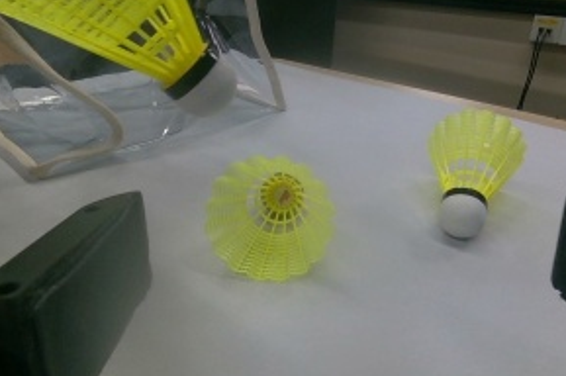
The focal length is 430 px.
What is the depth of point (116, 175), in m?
0.321
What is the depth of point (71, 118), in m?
0.426
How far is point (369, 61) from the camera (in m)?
1.908
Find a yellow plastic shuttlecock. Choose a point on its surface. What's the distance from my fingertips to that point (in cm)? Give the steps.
Where the fingertips would meet: at (346, 210), depth ≈ 11.2 cm
Yellow plastic shuttlecock: at (269, 206), depth ≈ 25.1 cm
Forward = object depth - fingertip depth = 25.1 - 11.2 = 13.9 cm
Right of the fingertips ≈ -3.4 cm
Down from the fingertips ≈ 0.8 cm
Straight-line distance = √(forward² + right² + down²) = √(13.9² + (-3.4)² + 0.8²) = 14.3 cm
